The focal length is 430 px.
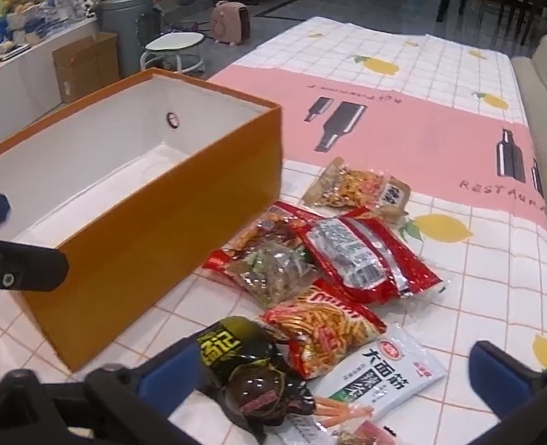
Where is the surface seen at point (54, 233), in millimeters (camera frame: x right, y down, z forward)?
(-252, 9, 443)

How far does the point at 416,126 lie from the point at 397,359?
0.42 meters

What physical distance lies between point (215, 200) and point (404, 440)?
0.835 ft

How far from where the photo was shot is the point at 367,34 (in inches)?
39.91

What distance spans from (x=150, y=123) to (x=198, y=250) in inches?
9.28

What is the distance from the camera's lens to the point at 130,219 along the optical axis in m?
0.31

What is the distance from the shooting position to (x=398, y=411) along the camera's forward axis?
28.4 cm

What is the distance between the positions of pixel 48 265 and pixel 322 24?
109.1 centimetres

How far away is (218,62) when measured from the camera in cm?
194.6

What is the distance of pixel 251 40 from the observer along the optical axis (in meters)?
2.23

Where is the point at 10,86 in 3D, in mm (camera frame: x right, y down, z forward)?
(-1063, -540, 1406)

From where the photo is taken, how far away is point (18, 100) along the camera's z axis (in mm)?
1459

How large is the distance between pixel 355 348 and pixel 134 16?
1.80m

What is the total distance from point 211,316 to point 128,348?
78mm

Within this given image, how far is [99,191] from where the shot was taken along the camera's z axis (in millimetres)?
497

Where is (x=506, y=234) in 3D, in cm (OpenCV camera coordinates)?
(25.8, 1.1, 42.6)

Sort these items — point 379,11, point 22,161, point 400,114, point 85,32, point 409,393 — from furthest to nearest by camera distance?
point 379,11, point 85,32, point 400,114, point 22,161, point 409,393

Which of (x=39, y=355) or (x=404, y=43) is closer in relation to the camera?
(x=39, y=355)

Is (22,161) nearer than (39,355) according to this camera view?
No

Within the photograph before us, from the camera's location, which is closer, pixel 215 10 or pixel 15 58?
pixel 15 58

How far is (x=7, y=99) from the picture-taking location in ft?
4.63

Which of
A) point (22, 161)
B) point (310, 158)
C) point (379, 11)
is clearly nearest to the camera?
point (22, 161)

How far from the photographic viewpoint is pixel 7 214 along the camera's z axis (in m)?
0.20
